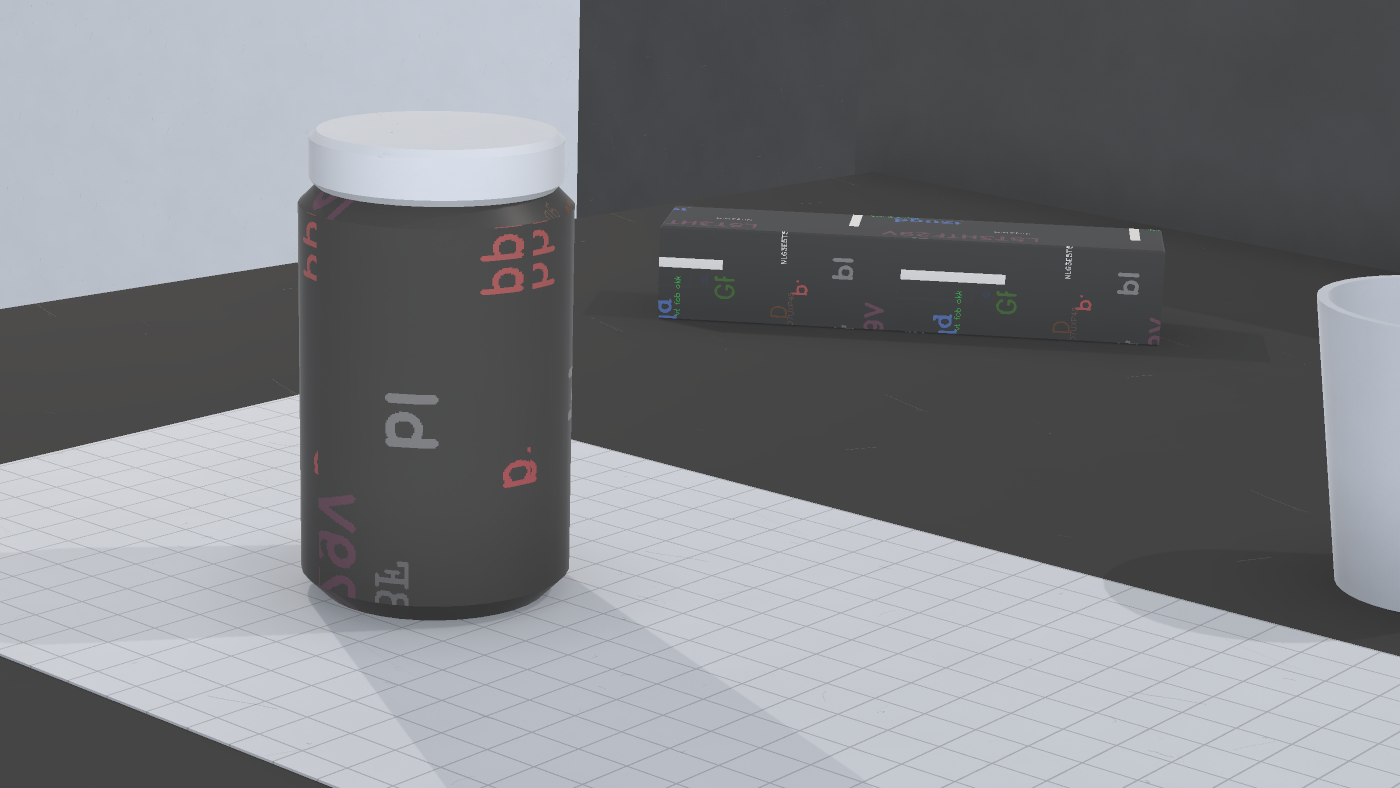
### depth from camera for the jar @ (435, 363)
[a] 410 mm [b] 230 mm [c] 728 mm
c

### What distance separates the box @ (912, 275) from the camera?
[a] 1093 mm [b] 2046 mm [c] 3828 mm [d] 584 mm
a

### Which lies at the greater depth: the point at (333, 527) or the point at (780, 179)?
[a] the point at (333, 527) [b] the point at (780, 179)
b

